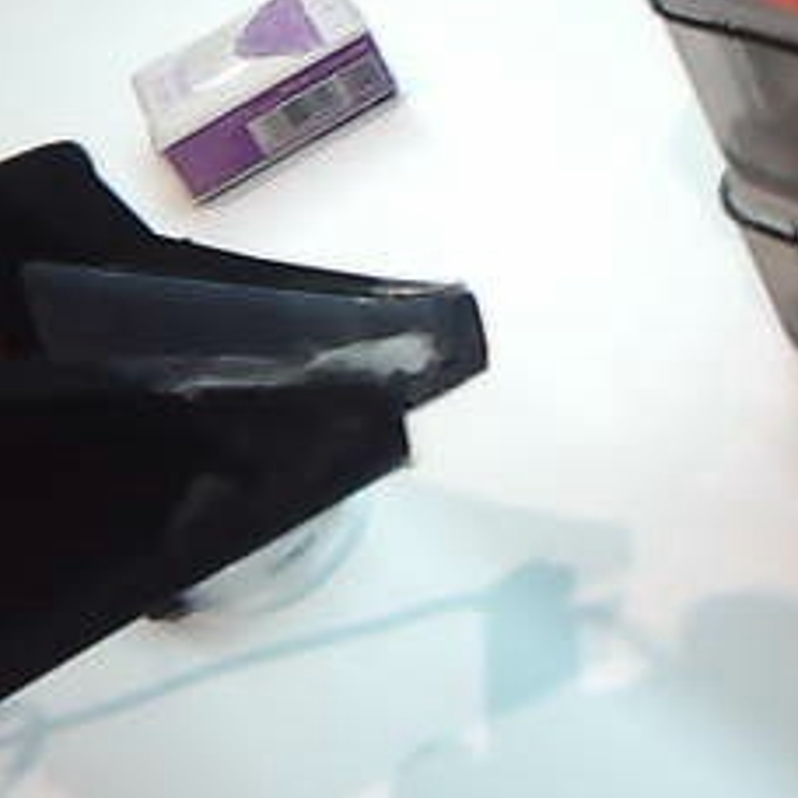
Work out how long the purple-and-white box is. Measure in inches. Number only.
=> 2.9
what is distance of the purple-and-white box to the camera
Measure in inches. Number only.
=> 19.2
